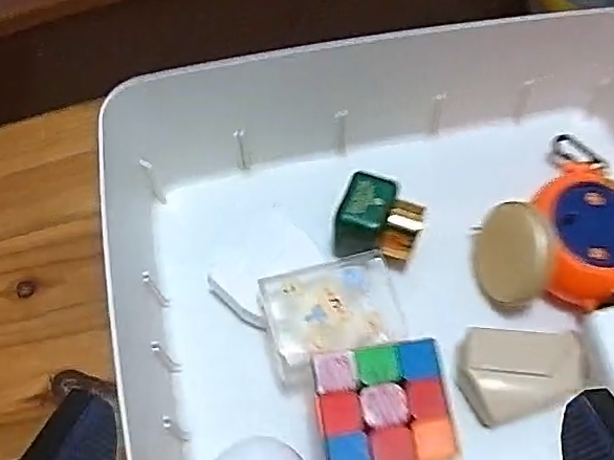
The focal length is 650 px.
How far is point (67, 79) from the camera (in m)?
1.052
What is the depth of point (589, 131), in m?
0.395
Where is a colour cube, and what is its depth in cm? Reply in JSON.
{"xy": [382, 410], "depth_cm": 25.3}
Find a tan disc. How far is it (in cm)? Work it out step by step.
Pixel: (510, 253)
Edges: (504, 310), (519, 202)
Apparent size = sqrt((519 - 504)^2 + (310 - 202)^2) = 109 px
True size ≈ 5.5 cm
Distance = focal length * true size / apparent size = 650 * 5.5 / 109 = 32.8 cm
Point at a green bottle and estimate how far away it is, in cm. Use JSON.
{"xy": [372, 213], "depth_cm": 31.9}
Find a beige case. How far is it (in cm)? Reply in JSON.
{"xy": [516, 371], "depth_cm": 29.0}
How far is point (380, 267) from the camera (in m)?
0.294
